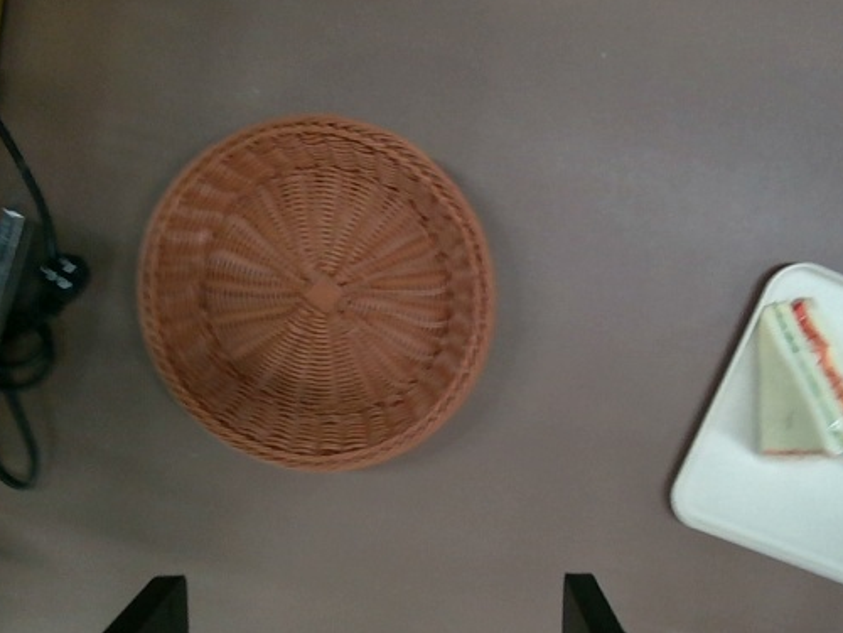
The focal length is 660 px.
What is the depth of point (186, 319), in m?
0.56
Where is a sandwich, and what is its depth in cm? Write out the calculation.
Position in the image: (808, 382)
Opposite edges: (813, 300), (816, 454)
Apparent span = √((816 - 813)² + (454 - 300)²) = 154 px
Real span ≈ 13.5 cm
Distance from the camera = focal length · real span / apparent span = 660 · 13.5 / 154 = 57.9 cm
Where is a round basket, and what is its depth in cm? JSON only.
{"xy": [319, 292], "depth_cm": 56.3}
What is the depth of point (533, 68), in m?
0.55
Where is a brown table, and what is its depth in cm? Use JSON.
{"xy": [631, 95], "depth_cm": 55.8}
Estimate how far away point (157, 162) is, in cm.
56.4
